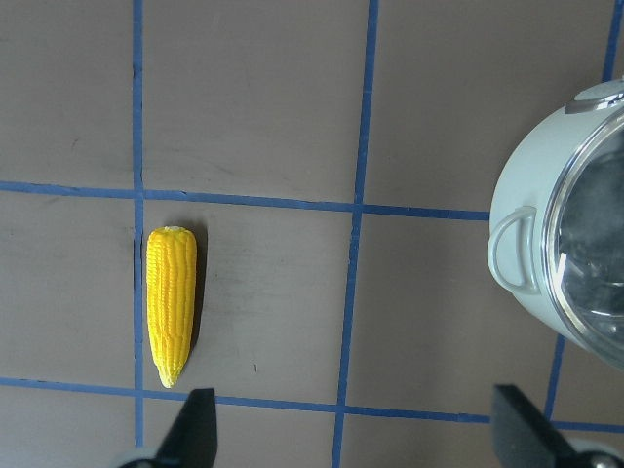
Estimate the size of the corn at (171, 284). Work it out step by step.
Actual size ≈ 17.8 cm
Edge pixels: (171, 226), (171, 385)
Size in pixels = 385 - 226 = 159 px
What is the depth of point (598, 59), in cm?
45.1
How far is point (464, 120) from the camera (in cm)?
46.6
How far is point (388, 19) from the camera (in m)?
0.452
